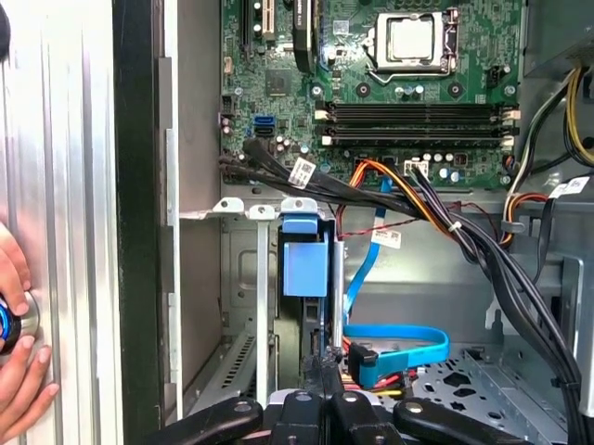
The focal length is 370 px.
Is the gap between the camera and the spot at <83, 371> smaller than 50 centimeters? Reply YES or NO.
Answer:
YES
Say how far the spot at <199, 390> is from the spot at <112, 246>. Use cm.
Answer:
approx. 18.6 centimeters
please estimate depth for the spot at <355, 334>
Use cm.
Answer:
approx. 23.2 centimeters
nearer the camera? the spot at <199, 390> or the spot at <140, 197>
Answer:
the spot at <140, 197>
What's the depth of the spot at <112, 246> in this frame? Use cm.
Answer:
approx. 35.4 centimeters
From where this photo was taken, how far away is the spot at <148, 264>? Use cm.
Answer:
approx. 16.6 centimeters
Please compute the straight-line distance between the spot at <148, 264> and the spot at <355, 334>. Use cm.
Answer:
approx. 13.3 centimeters
